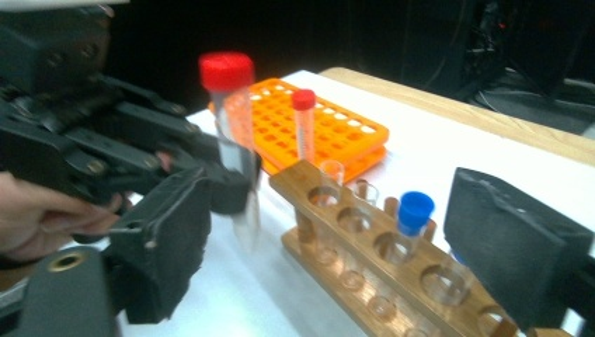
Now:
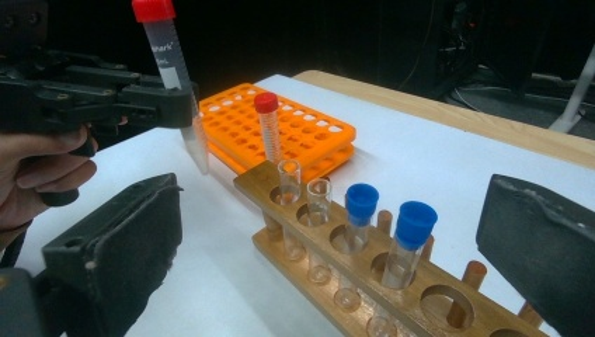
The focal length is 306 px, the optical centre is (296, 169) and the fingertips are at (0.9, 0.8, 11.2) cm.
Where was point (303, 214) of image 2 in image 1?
[343, 217]
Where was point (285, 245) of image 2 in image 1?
[316, 246]
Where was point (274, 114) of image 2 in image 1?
[310, 112]
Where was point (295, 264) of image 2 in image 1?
[324, 267]
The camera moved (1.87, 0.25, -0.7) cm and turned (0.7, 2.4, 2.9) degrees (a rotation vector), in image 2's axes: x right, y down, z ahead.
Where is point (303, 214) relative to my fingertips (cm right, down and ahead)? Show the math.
Same point in image 1: (343, 217)
Lens distortion: small
Without the rotation = (343, 217) rotated by (-0.7, -2.4, -2.9) degrees = (332, 218)
Parallax in x = 332 - 303 = 29 px
Pixels from centre = 332 - 296 = 36 px
Depth = (focal length * move right - pixels from centre * move ahead) / parallax = (306 * 1.87 - 36 * (-0.7)) / 29 = (572.22 - (-25.2)) / 29 = 597.42 / 29 = 20.6 cm
Right of the camera = (x - centre x) * depth / focal length = (303 - 296) * 20.6 / 306 = 0.5 cm
Down from the camera = (y - centre y) * depth / focal length = (214 - 169) * 20.6 / 306 = 3.0 cm
Offset = (right, down, depth) - fingertips = (0.5, 3.0, 20.6) - (0.9, 0.8, 11.2) = (-0.4, 2.2, 9.4) cm
Is that point where the fingertips would close? no
